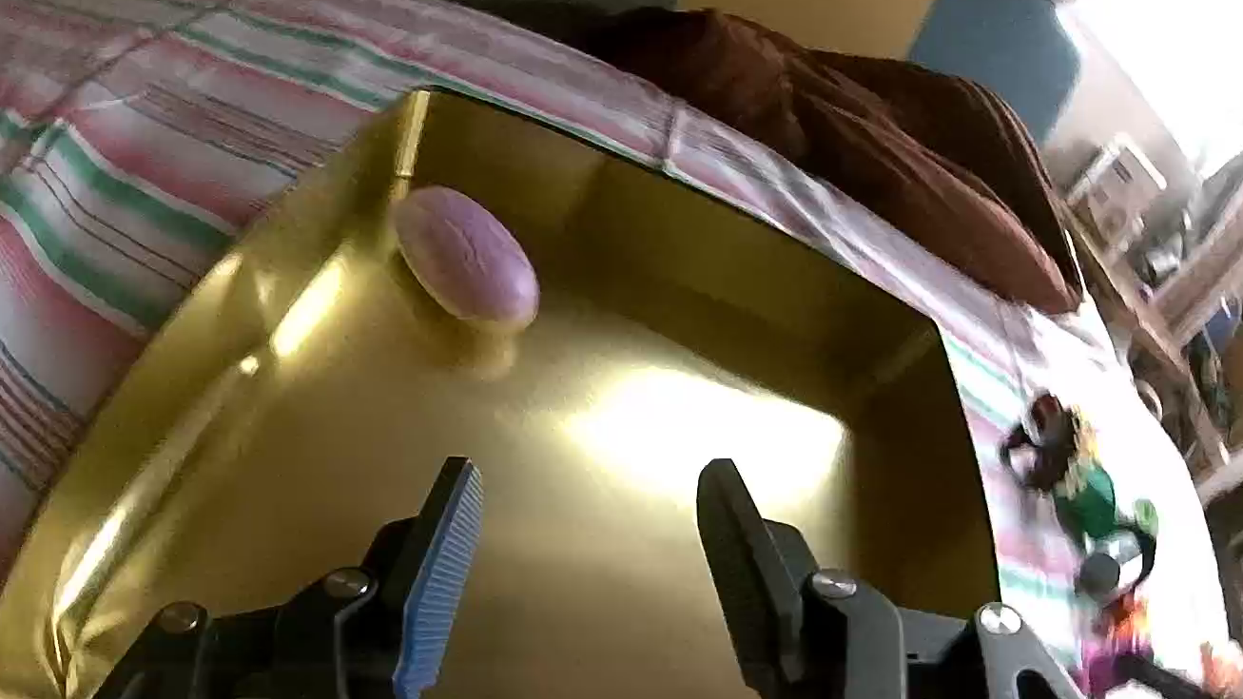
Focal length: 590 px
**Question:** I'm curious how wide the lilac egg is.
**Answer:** 3.7 cm

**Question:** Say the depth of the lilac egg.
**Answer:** 21.1 cm

